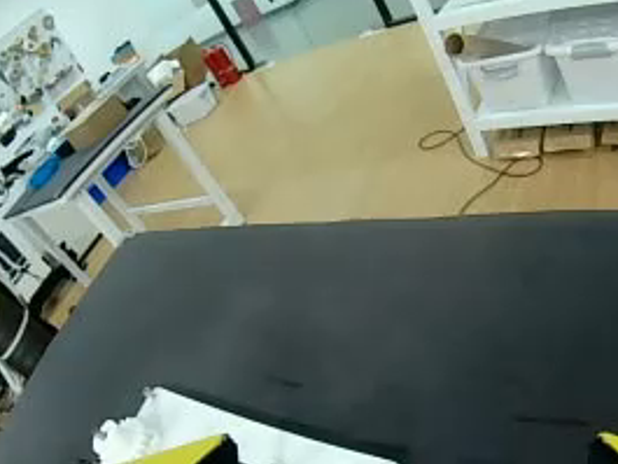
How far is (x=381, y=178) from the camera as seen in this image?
1853mm

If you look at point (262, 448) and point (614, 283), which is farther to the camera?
point (262, 448)

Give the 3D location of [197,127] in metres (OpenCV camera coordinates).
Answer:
(-0.912, -0.826, 3.811)

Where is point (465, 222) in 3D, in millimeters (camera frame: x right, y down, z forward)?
(134, -9, 413)

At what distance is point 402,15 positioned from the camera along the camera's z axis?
3063 millimetres

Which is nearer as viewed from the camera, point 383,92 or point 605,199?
point 605,199

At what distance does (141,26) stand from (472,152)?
11.746 ft

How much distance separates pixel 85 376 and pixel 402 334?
461 millimetres

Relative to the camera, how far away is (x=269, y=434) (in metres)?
0.356

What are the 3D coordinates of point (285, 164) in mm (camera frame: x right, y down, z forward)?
(-119, -325, 2385)

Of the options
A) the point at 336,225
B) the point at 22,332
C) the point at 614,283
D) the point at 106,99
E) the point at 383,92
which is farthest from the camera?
the point at 383,92

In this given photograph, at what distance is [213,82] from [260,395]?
396.9 cm

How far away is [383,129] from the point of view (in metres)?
2.132

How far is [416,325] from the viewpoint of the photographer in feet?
1.179

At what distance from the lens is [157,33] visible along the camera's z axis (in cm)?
407.9

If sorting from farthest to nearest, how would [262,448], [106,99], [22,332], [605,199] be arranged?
[106,99]
[22,332]
[605,199]
[262,448]

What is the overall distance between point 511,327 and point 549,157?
4.375 ft

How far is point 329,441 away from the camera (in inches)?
12.83

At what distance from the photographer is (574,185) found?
1296 millimetres

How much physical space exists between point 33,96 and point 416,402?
4126 millimetres

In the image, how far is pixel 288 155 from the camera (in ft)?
8.050

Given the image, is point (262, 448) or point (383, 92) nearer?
point (262, 448)

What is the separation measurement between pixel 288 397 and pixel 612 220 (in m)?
0.289
